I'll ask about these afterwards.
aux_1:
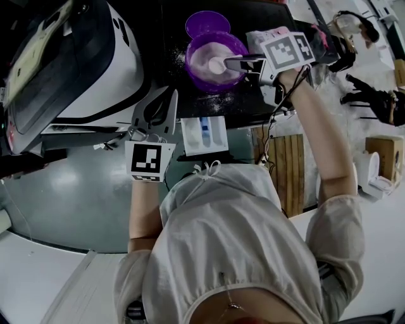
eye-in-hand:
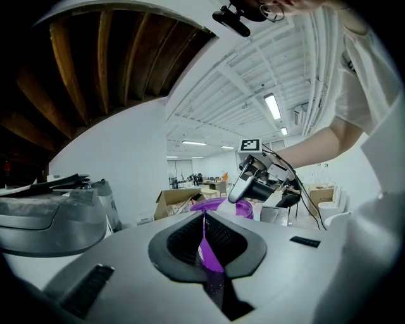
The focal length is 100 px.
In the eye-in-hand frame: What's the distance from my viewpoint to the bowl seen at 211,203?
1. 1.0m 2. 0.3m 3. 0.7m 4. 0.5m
2

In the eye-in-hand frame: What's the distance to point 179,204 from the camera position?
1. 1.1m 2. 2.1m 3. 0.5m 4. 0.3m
1

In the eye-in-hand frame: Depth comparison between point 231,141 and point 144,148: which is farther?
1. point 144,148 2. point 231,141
2

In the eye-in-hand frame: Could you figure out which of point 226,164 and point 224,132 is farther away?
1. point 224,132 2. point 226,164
2

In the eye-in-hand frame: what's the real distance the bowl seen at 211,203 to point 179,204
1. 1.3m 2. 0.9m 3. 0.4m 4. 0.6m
2

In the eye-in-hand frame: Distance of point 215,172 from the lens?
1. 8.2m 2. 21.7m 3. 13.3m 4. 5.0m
4

